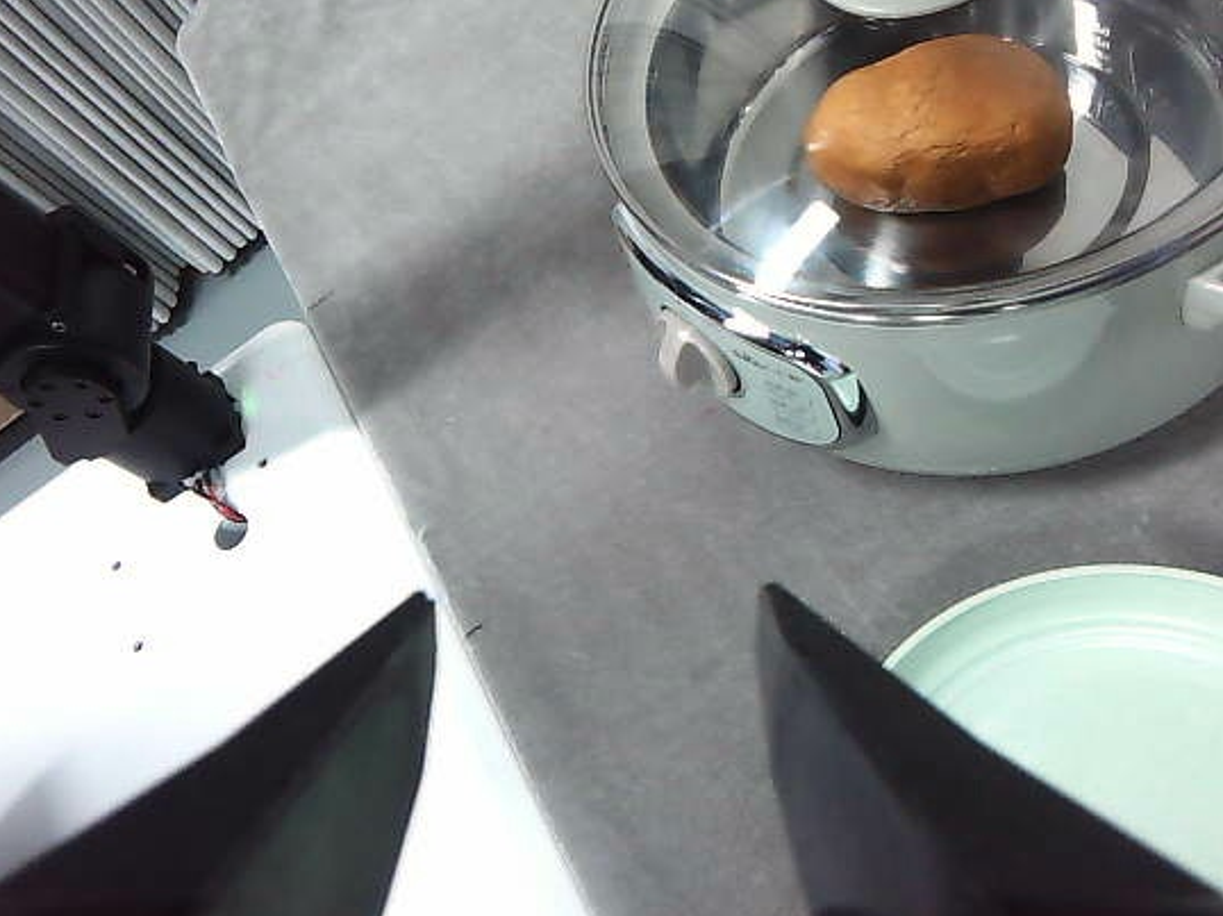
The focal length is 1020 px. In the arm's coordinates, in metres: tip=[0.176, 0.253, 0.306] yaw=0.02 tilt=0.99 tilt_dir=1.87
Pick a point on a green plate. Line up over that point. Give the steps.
Green plate: at (1135, 685)
Where the gripper would land: (917, 885)
Error right in the picture ≈ 0.081 m
Error up in the picture ≈ 0.056 m
Picture right, in the arm's axes = (cos(yaw), sin(yaw)) = (cos(0.02), sin(0.02)) = (1.000, 0.020)
Picture up, in the arm's axes = (-sin(yaw), cos(yaw)) = (-0.020, 1.000)
Move = error right × picture right + error up × picture up = 0.081 × (1.000, 0.020) + 0.056 × (-0.020, 1.000) = (0.080, 0.058) m
Goal = tip + move = (0.176, 0.253) + (0.080, 0.058) = (0.256, 0.311) m
Distance to move = √(0.080² + 0.058²) = 0.099 m
Lined up already (within 0.02 m)? 0.099 ≥ 0.02, so no
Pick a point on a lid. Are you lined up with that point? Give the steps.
Lid: at (717, 44)
Where the gripper would land: (917, 885)
Error right in the picture ≈ -0.018 m
Error up in the picture ≈ 0.305 m
Picture right, in the arm's axes = (cos(yaw), sin(yaw)) = (cos(0.02), sin(0.02)) = (1.000, 0.020)
Picture up, in the arm's axes = (-sin(yaw), cos(yaw)) = (-0.020, 1.000)
Move = error right × picture right + error up × picture up = -0.018 × (1.000, 0.020) + 0.305 × (-0.020, 1.000) = (-0.024, 0.305) m
Goal = tip + move = (0.176, 0.253) + (-0.024, 0.305) = (0.152, 0.558) m
Distance to move = √((-0.024)² + 0.305²) = 0.306 m
Lined up (within 0.02 m)? 0.306 ≥ 0.02, so no
